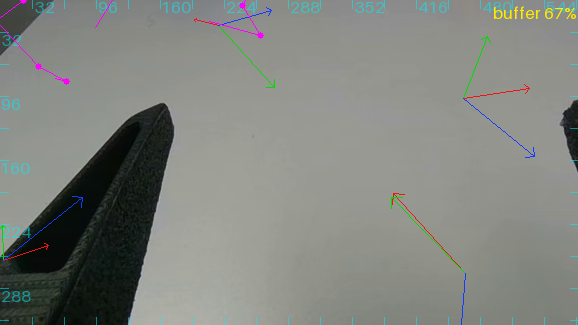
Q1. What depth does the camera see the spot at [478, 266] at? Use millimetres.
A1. Close to 243 millimetres.

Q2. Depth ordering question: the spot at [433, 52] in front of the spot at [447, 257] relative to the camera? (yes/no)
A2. no

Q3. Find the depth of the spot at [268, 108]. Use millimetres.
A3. Roughly 349 millimetres.

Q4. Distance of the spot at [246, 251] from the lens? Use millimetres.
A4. I'd estimate 265 millimetres.

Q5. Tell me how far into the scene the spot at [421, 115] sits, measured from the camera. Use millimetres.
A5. I'd estimate 328 millimetres.

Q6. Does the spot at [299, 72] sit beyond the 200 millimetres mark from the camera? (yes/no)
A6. yes

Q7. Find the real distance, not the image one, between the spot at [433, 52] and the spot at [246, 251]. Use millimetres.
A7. Around 222 millimetres, point to point.

